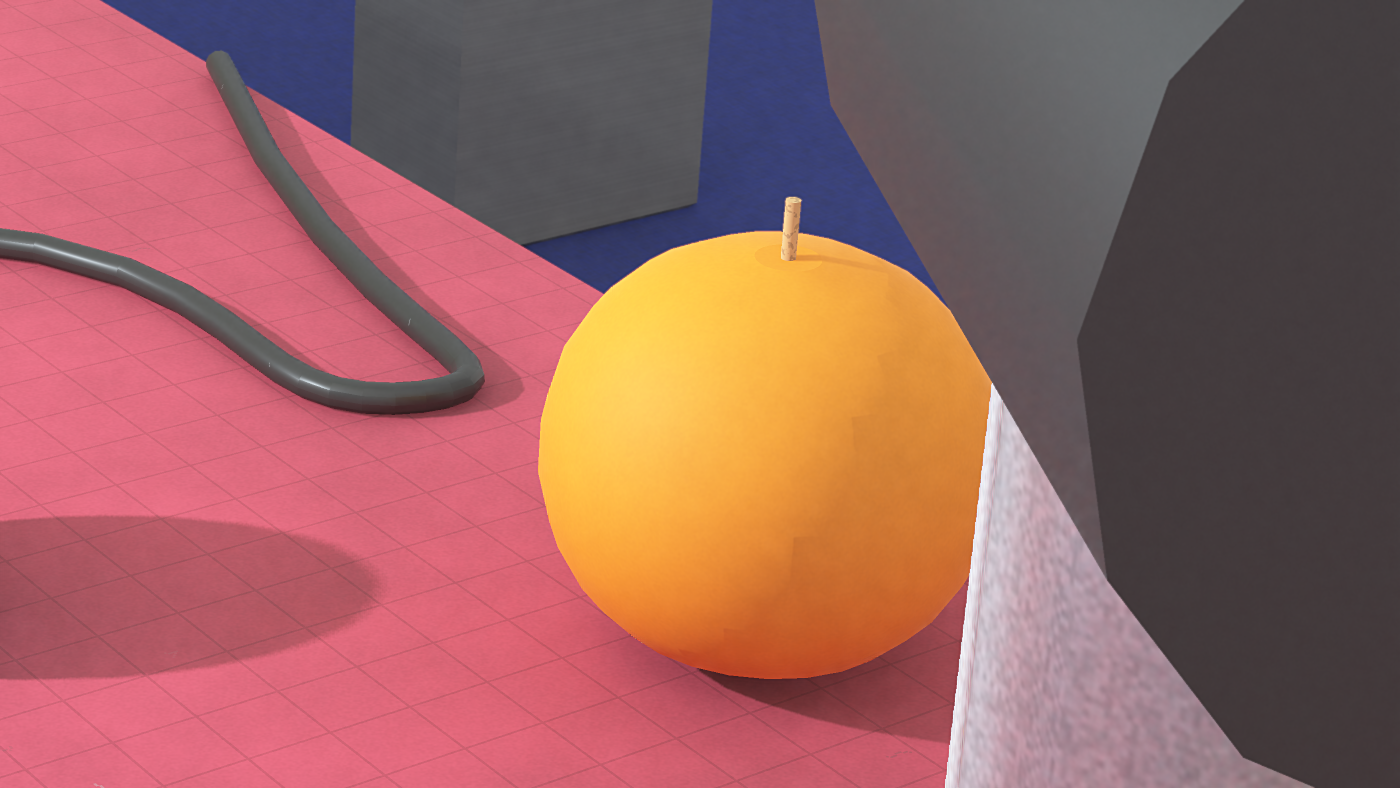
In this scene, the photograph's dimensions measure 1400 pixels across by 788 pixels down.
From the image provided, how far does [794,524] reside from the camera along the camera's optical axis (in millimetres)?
575

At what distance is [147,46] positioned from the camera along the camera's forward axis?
2.849ft

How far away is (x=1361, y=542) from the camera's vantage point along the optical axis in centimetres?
31.1

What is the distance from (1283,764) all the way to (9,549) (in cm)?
36.1

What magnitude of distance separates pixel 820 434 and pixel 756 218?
1970mm

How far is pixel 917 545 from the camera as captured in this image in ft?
1.92

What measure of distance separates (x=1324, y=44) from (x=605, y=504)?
305 mm

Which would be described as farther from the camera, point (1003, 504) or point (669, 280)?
point (669, 280)

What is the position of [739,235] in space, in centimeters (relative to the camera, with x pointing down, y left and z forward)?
(-2.6, -0.7, 60.9)

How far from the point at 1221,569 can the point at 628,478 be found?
277 millimetres

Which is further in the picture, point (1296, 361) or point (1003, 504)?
point (1003, 504)

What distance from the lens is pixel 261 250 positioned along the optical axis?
0.76 meters

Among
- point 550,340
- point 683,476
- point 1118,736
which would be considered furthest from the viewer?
point 550,340

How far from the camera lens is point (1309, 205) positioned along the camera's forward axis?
29.6cm

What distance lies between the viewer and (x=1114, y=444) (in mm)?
303

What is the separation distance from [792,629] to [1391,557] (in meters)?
0.28

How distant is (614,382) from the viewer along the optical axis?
1.922ft

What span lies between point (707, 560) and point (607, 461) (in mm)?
23

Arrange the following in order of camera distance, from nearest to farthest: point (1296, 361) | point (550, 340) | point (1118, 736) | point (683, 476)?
point (1296, 361) < point (1118, 736) < point (683, 476) < point (550, 340)

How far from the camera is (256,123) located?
2.663ft

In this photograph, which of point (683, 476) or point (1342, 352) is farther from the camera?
point (683, 476)

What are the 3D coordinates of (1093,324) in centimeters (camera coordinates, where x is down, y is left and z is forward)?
(-0.6, -3.2, 29.8)

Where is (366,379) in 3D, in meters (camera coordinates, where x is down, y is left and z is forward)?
(-0.003, 0.064, 0.710)
